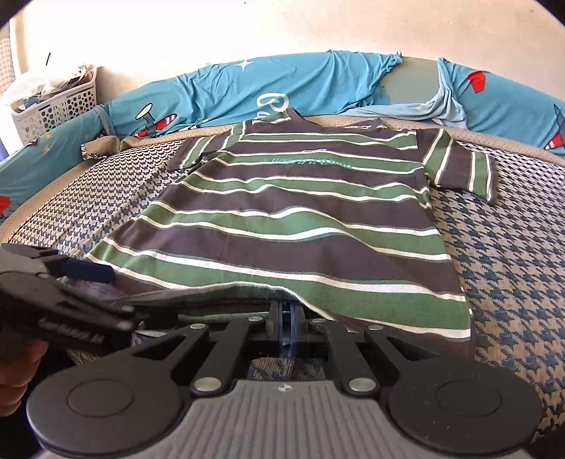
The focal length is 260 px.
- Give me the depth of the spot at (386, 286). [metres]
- 0.186 metres
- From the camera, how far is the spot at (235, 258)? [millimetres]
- 235 millimetres
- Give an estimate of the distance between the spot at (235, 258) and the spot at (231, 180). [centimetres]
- 17.7 centimetres
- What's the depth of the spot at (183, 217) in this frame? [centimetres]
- 30.6 centimetres
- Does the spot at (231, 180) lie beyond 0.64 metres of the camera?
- no
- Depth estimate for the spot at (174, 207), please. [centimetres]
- 33.0 centimetres
